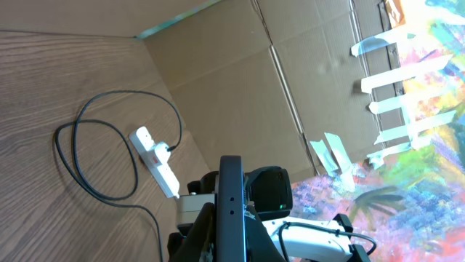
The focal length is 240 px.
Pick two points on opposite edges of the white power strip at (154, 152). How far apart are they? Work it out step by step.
Physical size ~ 20.5 cm
Edges: (139, 128), (178, 189)
Apparent size = sqrt((178 - 139)**2 + (189 - 128)**2) = 72 px
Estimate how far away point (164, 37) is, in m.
0.888
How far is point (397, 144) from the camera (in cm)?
100.5
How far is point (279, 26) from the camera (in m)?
0.855
